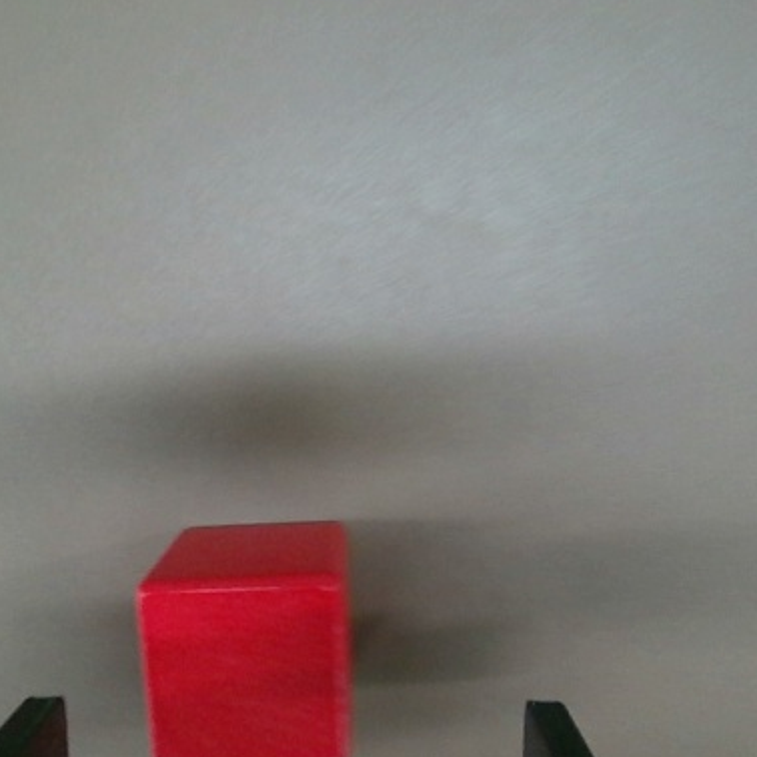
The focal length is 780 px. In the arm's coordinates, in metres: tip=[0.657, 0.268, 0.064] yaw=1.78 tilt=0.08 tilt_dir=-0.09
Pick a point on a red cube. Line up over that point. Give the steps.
Red cube: pixel (247, 643)
Where the gripper would land: (308, 656)
Gap right in the image ~ -0.016 m
Gap up in the image ~ 0.003 m
Image right, in the arm's axes = (cos(yaw), sin(yaw)) = (cos(1.78), sin(1.78)) = (-0.208, 0.978)
Image up, in the arm's axes = (-sin(yaw), cos(yaw)) = (-0.978, -0.208)
Move = gap right * image right + gap up * image up = -0.016 * (-0.208, 0.978) + 0.003 * (-0.978, -0.208) = (0.000, -0.016) m
Goal = tip + move = (0.657, 0.268) + (0.000, -0.016) = (0.657, 0.252) m
Length of the move = sqrt(0.000**2 + (-0.016)**2) = 0.016 m
Lined up before moving (within 0.02 m)? 0.016 < 0.02, so yes
